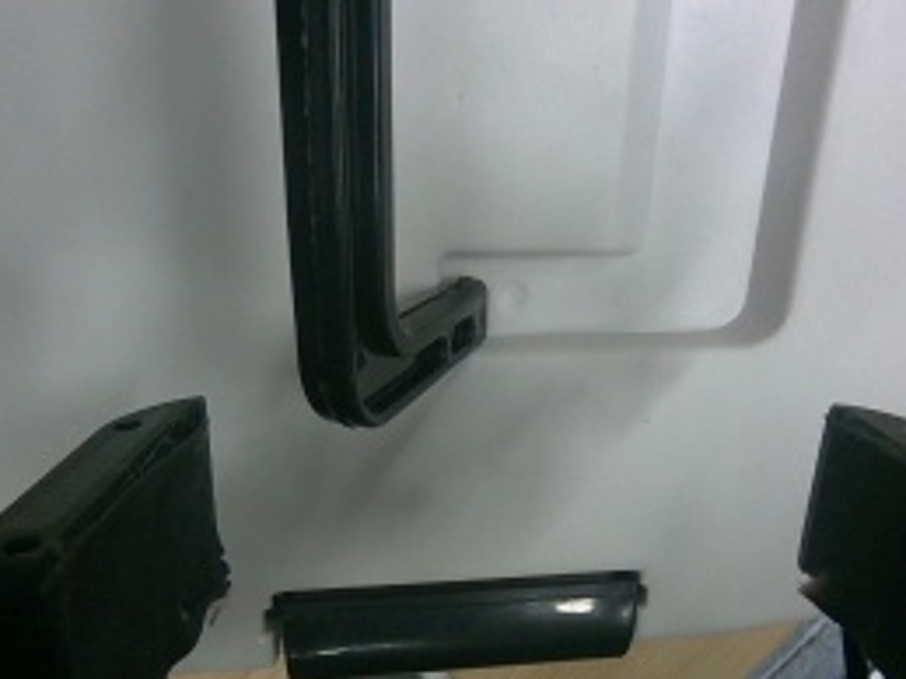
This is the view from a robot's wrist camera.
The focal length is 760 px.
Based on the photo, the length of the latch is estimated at 2.6 inches.
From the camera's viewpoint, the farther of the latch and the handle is the latch.
